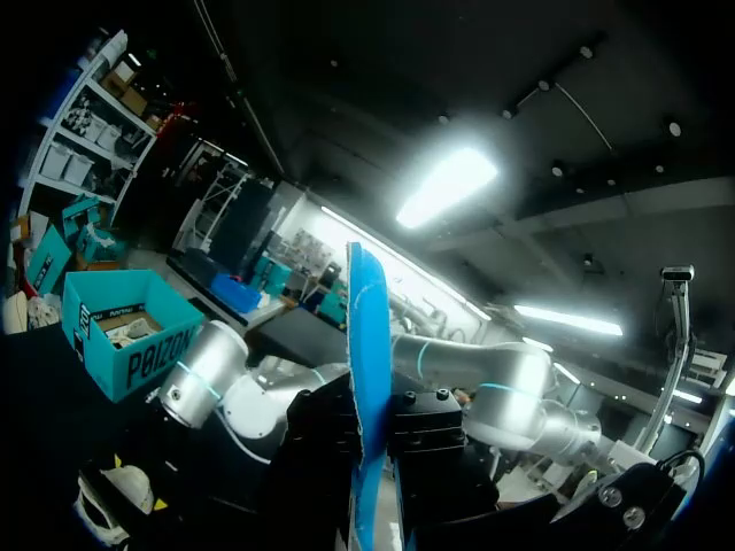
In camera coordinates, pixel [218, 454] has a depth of 14 inches.
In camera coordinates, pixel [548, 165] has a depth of 69 inches.
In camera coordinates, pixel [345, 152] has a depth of 152 inches.
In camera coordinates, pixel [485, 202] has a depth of 115 inches.
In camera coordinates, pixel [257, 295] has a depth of 57 inches.
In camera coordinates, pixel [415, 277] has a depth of 228 inches.
